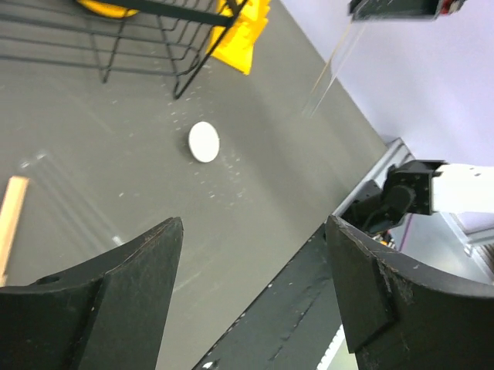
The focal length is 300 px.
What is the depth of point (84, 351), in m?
0.069
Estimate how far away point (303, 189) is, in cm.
49.1
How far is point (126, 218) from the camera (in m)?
0.325
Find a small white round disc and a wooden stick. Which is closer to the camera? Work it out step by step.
Small white round disc: pixel (203, 135), depth: about 40.1 cm
Wooden stick: pixel (18, 184), depth: about 27.5 cm
Comparison: 27.5 < 40.1
Answer: wooden stick
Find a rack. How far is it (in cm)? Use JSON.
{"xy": [160, 42], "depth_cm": 39.3}
